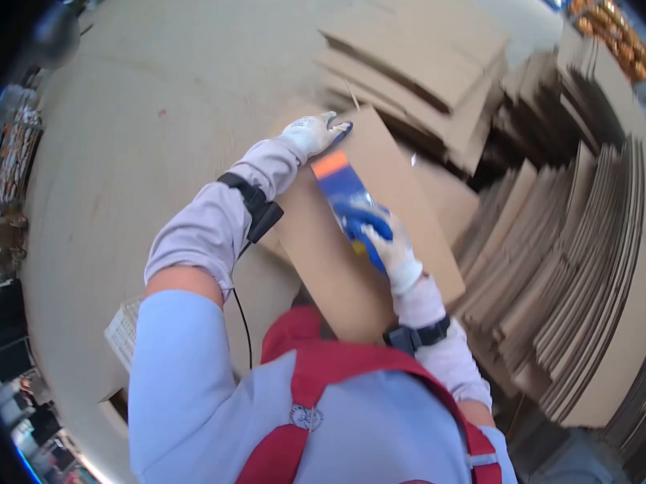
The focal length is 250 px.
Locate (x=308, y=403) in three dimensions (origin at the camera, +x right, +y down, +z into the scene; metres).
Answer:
(-0.014, 0.126, 0.165)

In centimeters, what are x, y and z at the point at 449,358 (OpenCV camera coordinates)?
(18.0, 16.7, 29.4)

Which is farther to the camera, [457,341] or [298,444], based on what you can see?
[457,341]

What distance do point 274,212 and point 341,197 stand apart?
10.3 cm

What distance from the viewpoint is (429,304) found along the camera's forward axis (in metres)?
0.32

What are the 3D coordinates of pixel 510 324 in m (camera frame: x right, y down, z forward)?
(0.417, 0.183, 0.416)

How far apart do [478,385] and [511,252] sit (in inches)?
20.53

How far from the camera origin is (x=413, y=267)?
31.7 cm

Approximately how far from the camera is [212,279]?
0.24 m

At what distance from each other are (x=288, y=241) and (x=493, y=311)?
0.54 metres

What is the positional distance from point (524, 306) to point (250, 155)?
623mm

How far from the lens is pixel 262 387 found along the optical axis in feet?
0.56

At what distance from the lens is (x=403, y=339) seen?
314 millimetres

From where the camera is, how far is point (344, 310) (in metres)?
0.43

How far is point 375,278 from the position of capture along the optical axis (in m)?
0.42

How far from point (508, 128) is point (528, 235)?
0.43 meters

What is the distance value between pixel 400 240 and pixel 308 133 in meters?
0.22

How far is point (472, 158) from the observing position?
792 millimetres

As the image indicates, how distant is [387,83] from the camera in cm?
64.5
